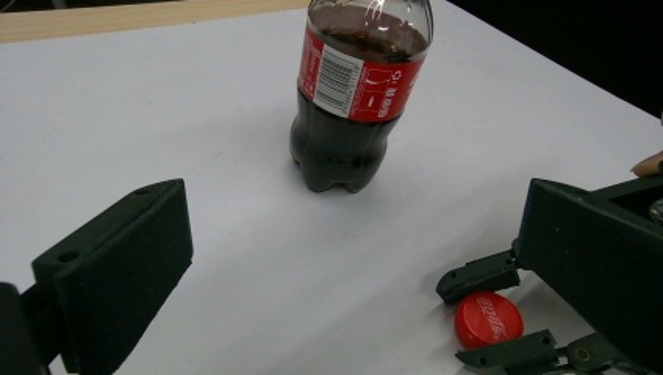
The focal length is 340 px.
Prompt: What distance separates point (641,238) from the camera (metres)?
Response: 0.064

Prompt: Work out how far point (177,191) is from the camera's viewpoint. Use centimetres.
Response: 8.5

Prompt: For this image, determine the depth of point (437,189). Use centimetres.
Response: 24.3

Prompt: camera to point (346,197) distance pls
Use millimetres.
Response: 222

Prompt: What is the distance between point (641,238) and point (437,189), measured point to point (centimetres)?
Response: 18.0

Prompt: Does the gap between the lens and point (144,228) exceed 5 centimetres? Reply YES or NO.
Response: YES

